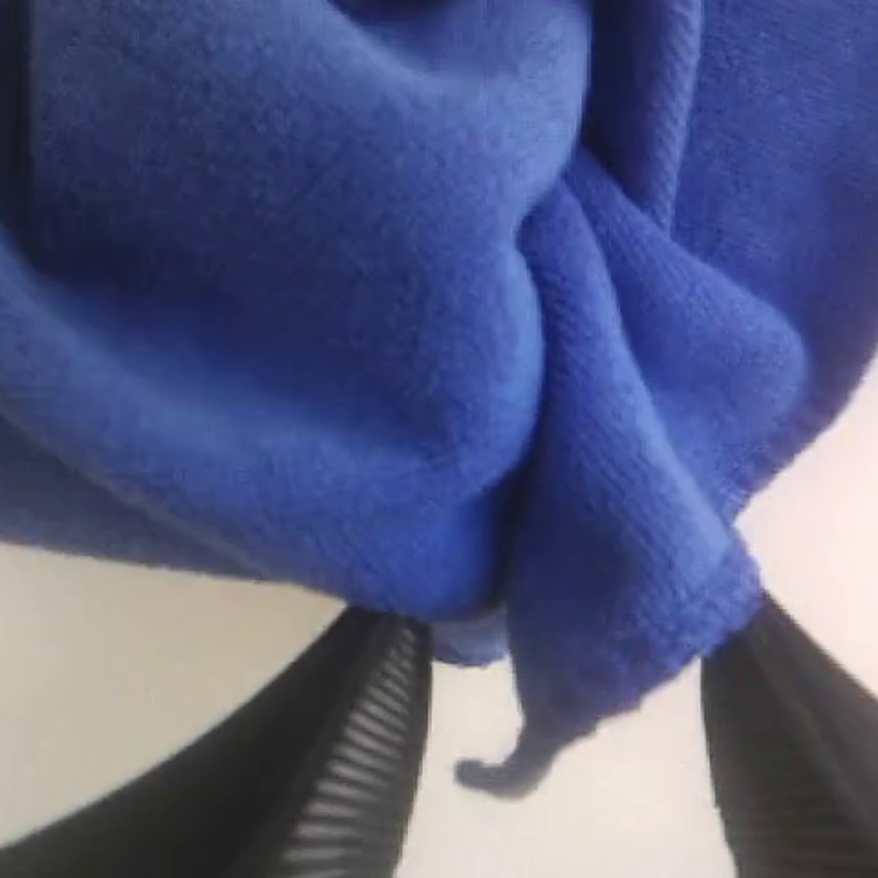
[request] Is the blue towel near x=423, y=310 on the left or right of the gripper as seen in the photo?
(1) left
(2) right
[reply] (1) left
